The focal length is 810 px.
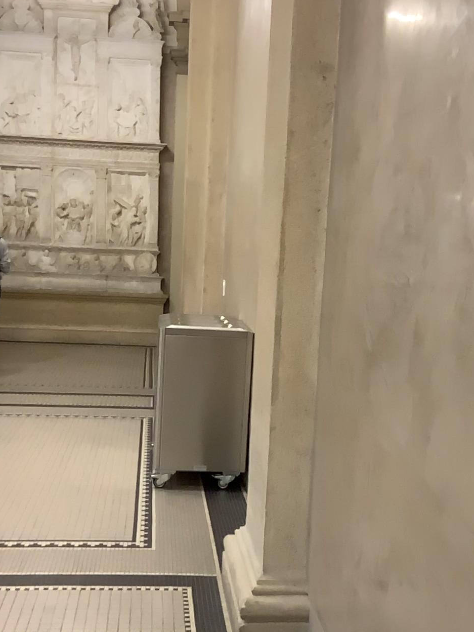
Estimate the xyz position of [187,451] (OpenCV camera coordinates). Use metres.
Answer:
(-0.30, 0.83, 4.92)

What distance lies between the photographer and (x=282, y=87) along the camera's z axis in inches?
116

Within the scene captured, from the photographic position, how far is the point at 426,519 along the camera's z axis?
181cm

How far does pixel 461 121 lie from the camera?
5.64 feet

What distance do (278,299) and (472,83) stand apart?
1.43 metres

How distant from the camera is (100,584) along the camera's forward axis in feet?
11.6

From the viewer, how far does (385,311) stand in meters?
2.21

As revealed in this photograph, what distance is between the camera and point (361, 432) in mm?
2369

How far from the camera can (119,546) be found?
3.96m

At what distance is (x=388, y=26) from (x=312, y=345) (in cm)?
118

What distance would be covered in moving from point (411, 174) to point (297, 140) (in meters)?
0.96

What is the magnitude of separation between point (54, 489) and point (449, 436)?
3.39 metres

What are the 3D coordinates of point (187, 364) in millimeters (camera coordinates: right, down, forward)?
(-297, 291, 4865)

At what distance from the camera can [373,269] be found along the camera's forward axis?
7.65 feet

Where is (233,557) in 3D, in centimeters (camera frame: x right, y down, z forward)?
(-2, 102, 337)

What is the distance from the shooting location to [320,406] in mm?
3030
